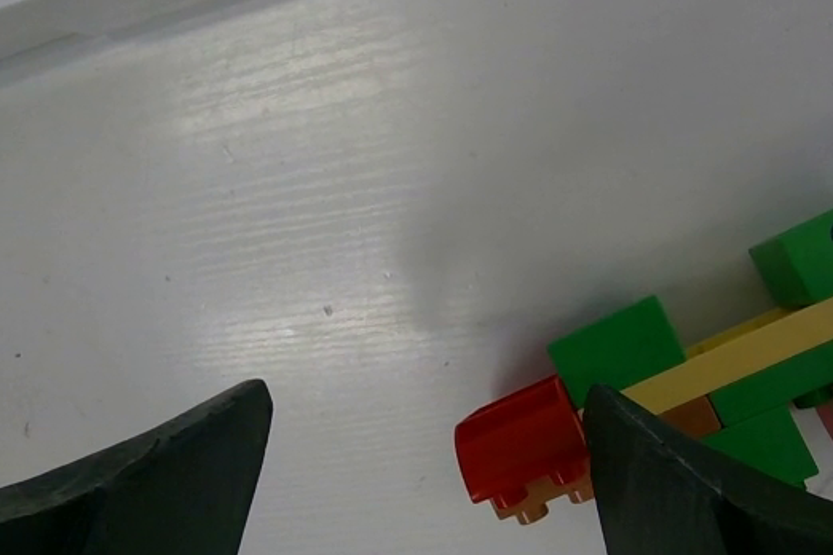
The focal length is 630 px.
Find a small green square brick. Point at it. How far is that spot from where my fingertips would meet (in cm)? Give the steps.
Where the fingertips would meet: pixel (424, 400), depth ≈ 14.9 cm
Small green square brick: pixel (631, 345), depth ≈ 16.7 cm
Ahead = object depth − fingertip depth = 16.7 − 14.9 = 1.8 cm
Right of the fingertips ≈ 5.4 cm
Down from the fingertips ≈ -1.2 cm
Distance = √(ahead² + right² + down²) = √(1.8² + 5.4² + (-1.2)²) = 5.8 cm
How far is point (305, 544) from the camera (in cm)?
25.1
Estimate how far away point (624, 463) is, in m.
0.115
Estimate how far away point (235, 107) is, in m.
0.203
